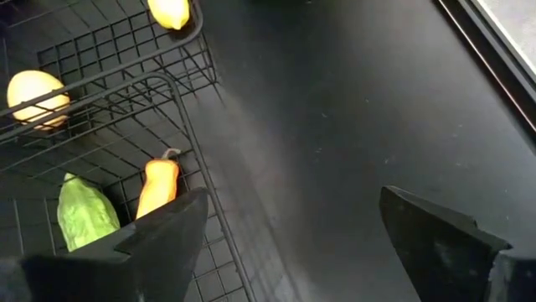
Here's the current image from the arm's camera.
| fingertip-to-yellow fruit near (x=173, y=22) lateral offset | 14.0 cm to the left |
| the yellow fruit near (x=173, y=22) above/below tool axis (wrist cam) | 9.0 cm up |
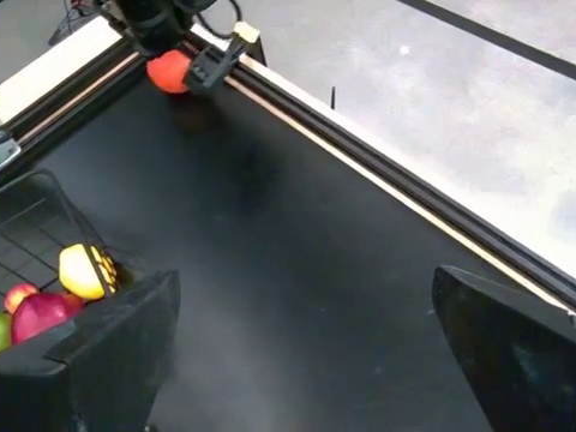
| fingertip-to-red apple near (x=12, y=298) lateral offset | 30.0 cm to the left |
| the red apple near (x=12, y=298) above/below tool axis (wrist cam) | 17.6 cm down |
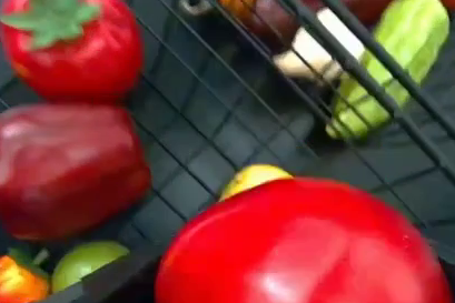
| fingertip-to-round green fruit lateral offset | 9.8 cm to the left |
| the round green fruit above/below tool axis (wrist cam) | 3.8 cm down |
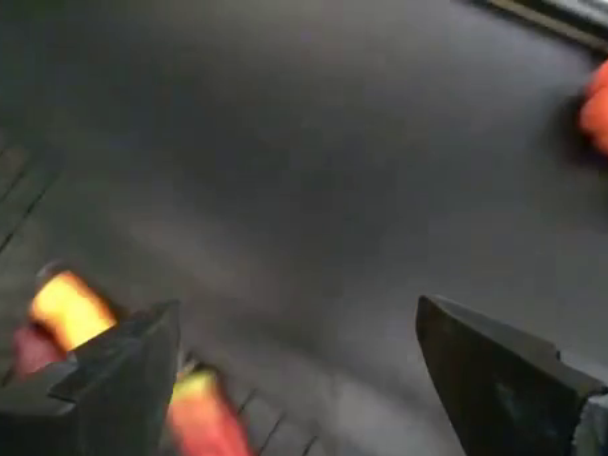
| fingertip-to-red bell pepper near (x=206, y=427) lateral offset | 5.1 cm to the left |
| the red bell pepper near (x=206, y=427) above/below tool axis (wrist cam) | 16.7 cm down |
